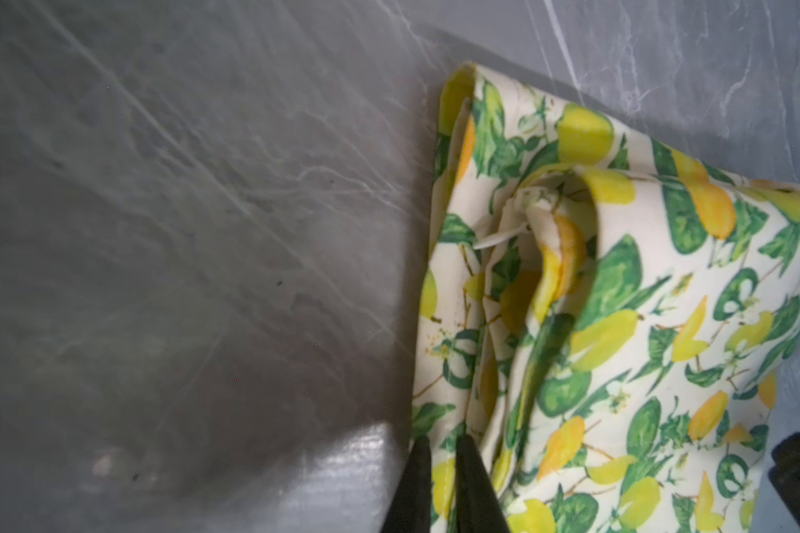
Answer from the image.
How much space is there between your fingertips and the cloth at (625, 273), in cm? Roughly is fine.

The straight-line distance between the gripper tips and the cloth at (625, 273) is 7 cm.

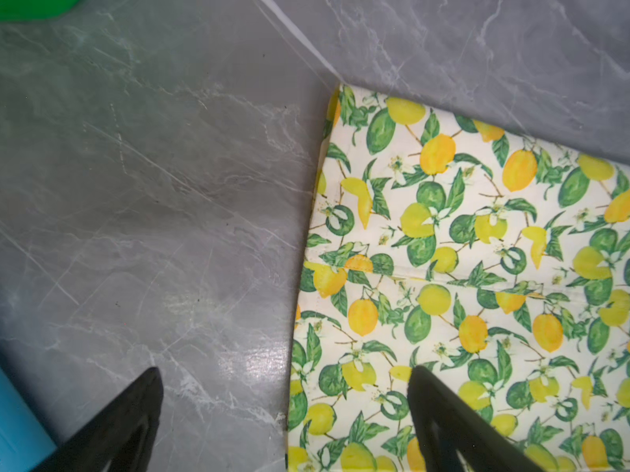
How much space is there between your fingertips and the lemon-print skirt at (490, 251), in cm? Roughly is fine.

The straight-line distance between the gripper tips and the lemon-print skirt at (490, 251) is 18 cm.

